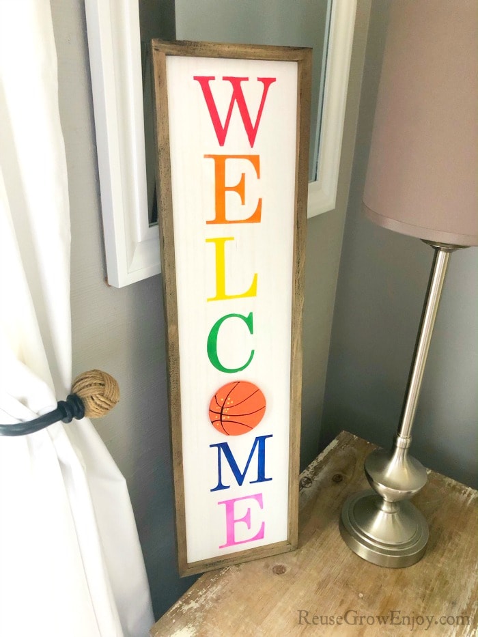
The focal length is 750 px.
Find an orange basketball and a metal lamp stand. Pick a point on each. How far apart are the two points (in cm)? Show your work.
Orange basketball: pixel (237, 407), depth ~ 97.0 cm
Metal lamp stand: pixel (395, 468), depth ~ 104.2 cm
Difference in the image plane ~ 23.9 cm
Depth difference = 104.2 - 97.0 = 7.2 cm
Total distance = sqrt(difference in the image plane**2 + depth difference**2) = sqrt(23.9**2 + 7.2**2) = 25.0 cm
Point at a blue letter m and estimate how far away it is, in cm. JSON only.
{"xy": [234, 463], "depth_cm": 99.0}
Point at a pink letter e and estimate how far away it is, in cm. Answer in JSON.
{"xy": [240, 519], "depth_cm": 101.7}
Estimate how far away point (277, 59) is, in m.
0.860
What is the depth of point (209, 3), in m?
0.897
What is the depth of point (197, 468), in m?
0.966
